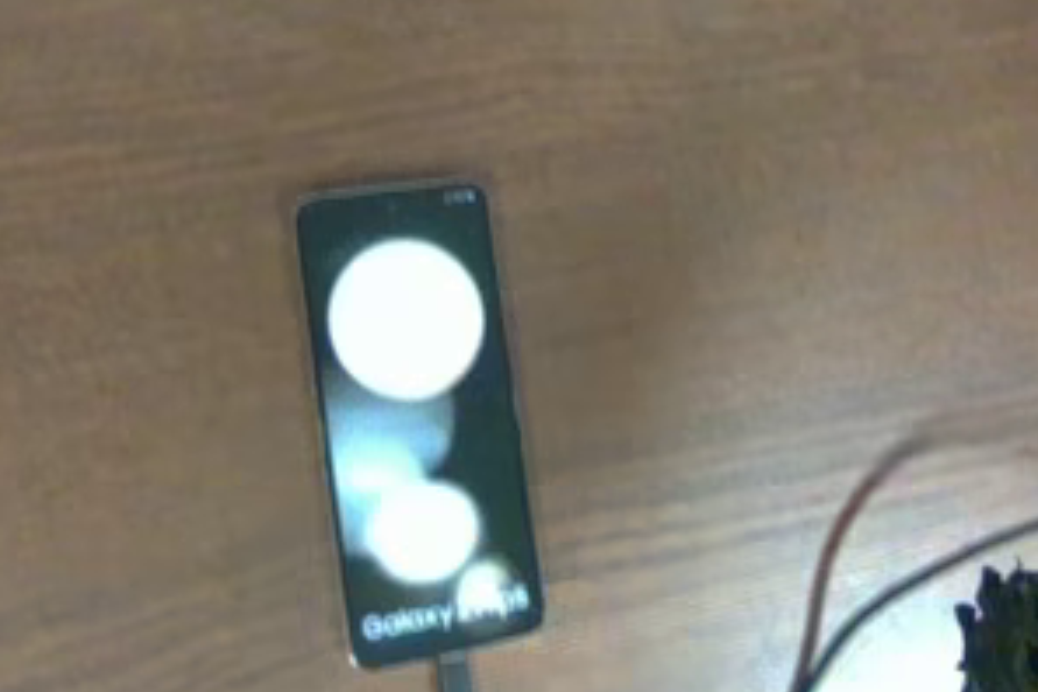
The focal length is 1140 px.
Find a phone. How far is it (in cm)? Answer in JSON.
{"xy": [400, 239], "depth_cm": 40.7}
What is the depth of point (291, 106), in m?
0.412
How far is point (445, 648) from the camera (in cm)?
39.3
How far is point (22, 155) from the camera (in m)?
0.387
